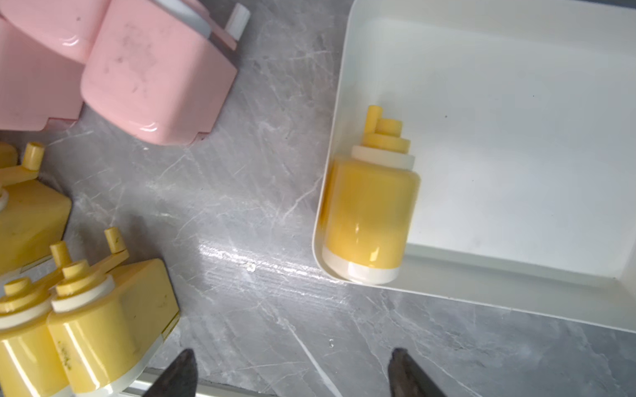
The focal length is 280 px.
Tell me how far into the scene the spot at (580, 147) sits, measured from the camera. 23.2 centimetres
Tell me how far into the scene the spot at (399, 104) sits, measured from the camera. 22.2 centimetres
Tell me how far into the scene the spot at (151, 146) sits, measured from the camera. 22.3 centimetres
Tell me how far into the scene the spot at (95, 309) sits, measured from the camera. 16.7 centimetres
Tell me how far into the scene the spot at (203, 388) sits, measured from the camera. 26.9 centimetres
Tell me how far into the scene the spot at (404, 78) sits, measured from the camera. 21.8 centimetres
